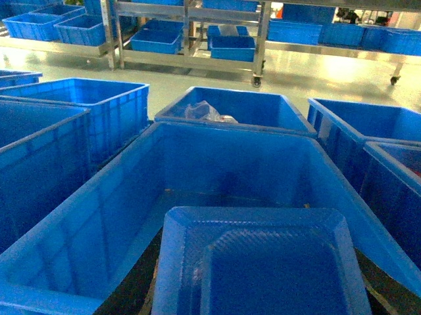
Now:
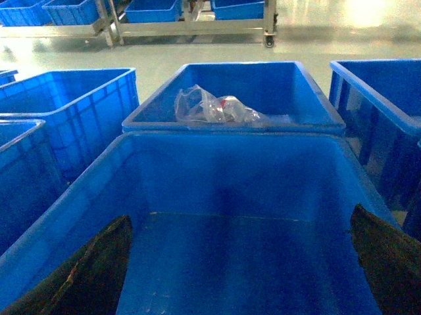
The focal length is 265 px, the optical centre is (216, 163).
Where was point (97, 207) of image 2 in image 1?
[141, 165]
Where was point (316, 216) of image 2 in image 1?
[293, 198]
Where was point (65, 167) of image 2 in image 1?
[92, 151]
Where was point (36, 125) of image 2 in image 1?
[84, 110]
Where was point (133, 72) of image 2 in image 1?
[147, 87]
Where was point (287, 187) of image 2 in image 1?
[273, 174]
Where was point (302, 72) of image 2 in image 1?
[286, 101]
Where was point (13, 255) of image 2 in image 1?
[108, 169]
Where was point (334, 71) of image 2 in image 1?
[311, 105]
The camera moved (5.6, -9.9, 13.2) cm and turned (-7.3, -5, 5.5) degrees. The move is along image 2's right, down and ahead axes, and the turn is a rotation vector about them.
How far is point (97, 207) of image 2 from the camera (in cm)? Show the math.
Match in image 1: (141, 165)
Lens distortion: small
With the camera's turn undone = (141, 165) rotated by (7.3, 5, -5.5) degrees = (164, 137)
Shift in y = 137 - 207 = -70 px
Pixels from centre = 137 - 163 = -26 px
Depth = (focal length × move down - pixels from centre × move ahead) / shift = (265 × (-9.9) - (-26) × 13.2) / (-70) = (-2623.5 - (-343.2)) / (-70) = -2280.3 / (-70) = 32.6 cm
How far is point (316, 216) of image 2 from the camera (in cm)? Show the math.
Match in image 1: (293, 198)
Lens distortion: small
With the camera's turn undone = (293, 198) rotated by (7.3, 5, -5.5) degrees = (320, 156)
Shift in y = 156 - 216 = -60 px
Pixels from centre = 156 - 163 = -7 px
Depth = (focal length × move down - pixels from centre × move ahead) / shift = (265 × (-9.9) - (-7) × 13.2) / (-60) = (-2623.5 - (-92.4)) / (-60) = -2531.1 / (-60) = 42.2 cm
